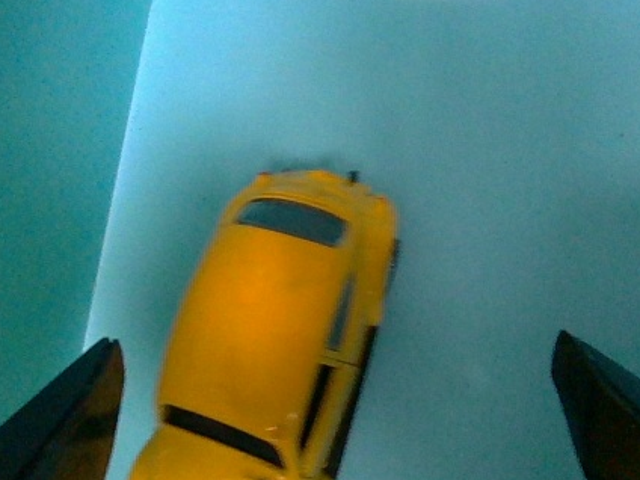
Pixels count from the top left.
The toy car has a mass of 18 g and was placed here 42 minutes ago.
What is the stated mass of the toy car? 18 g
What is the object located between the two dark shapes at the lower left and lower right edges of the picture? A toy car
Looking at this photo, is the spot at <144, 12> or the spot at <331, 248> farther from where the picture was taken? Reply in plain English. Checking the spot at <144, 12> against the spot at <331, 248>, the farther from the camera turns out to be the spot at <144, 12>.
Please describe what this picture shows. A yellow toy car rests on a pale blue-green surface, with dark gripper fingertips visible at the lower left and right edges.
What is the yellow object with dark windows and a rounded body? A toy car
